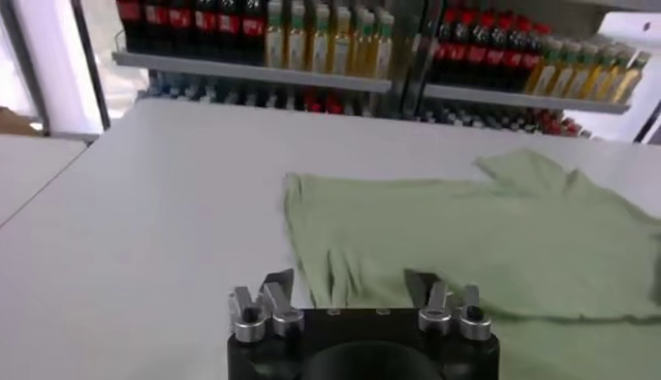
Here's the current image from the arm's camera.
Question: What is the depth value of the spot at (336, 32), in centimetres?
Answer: 109.1 cm

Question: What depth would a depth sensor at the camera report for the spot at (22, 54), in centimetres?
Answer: 154.3 cm

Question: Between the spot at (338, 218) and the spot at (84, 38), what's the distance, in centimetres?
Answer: 97.5 cm

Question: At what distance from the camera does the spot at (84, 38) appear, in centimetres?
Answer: 92.7 cm

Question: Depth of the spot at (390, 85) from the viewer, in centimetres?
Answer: 116.4 cm

